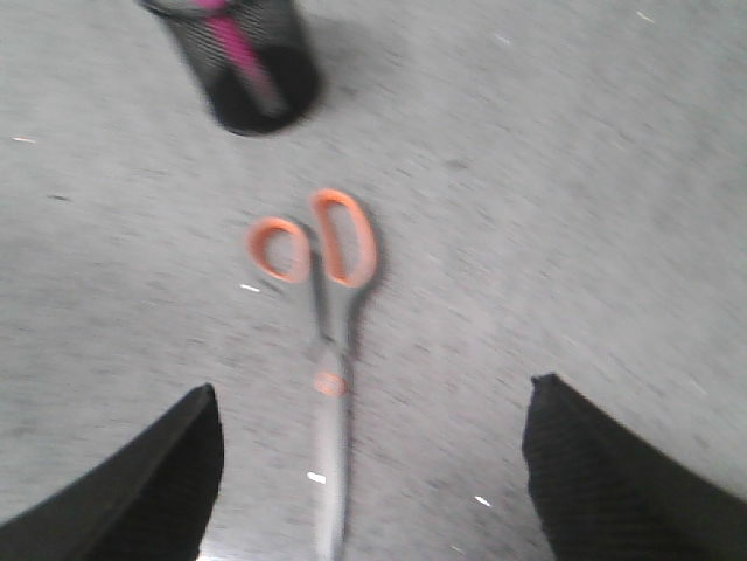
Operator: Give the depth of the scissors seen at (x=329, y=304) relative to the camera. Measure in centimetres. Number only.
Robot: 31
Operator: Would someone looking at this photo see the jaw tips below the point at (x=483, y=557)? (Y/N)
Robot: N
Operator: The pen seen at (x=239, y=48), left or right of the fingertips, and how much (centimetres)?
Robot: 8 left
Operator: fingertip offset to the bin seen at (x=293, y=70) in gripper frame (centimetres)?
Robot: 5 left, 6 up, 29 forward
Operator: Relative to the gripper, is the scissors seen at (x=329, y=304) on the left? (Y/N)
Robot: Y
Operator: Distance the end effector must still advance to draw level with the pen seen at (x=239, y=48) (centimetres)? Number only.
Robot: 25
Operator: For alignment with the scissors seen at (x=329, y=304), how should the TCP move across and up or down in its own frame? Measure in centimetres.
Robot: 2 left, 6 down
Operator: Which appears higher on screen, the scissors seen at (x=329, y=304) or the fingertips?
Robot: the scissors seen at (x=329, y=304)
